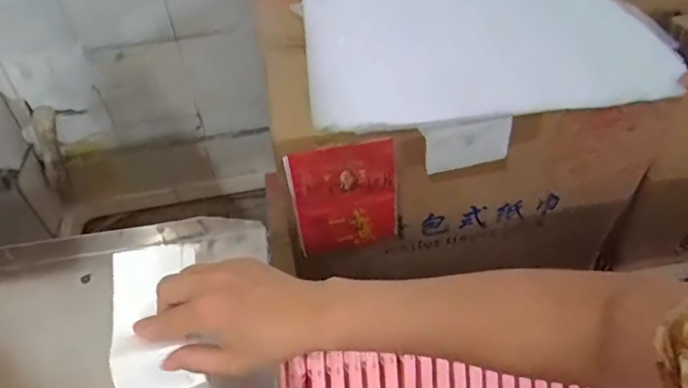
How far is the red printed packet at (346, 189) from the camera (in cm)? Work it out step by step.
Edge pixels: (292, 203), (397, 184)
Real span ≈ 12.8 cm
Span in the image = √((397 - 292)² + (203 - 184)²) = 107 px
Focal length ≈ 530 px
Depth = focal length × real span / span in the image = 530 × 12.8 / 107 = 63.4 cm
